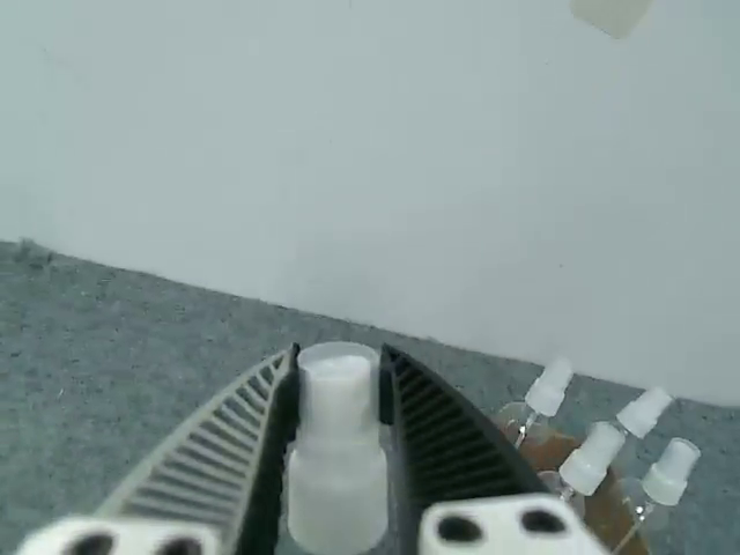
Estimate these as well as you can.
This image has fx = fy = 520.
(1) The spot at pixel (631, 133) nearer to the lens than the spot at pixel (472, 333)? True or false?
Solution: true
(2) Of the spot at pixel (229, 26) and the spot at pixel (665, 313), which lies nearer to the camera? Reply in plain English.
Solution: Depth-wise, of the spot at pixel (229, 26) and the spot at pixel (665, 313), the nearer is the spot at pixel (229, 26).
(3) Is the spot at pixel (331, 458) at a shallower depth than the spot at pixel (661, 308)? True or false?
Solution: true
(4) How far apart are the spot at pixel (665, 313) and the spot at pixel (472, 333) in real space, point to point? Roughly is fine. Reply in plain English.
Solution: The spot at pixel (665, 313) and the spot at pixel (472, 333) are 201 mm apart.
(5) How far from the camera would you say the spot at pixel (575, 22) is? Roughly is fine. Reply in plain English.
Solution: The camera is separated from the spot at pixel (575, 22) by 387 mm.
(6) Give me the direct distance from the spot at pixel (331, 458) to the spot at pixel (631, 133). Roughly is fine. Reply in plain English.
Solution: The real-world distance between the spot at pixel (331, 458) and the spot at pixel (631, 133) is approximately 416 mm.
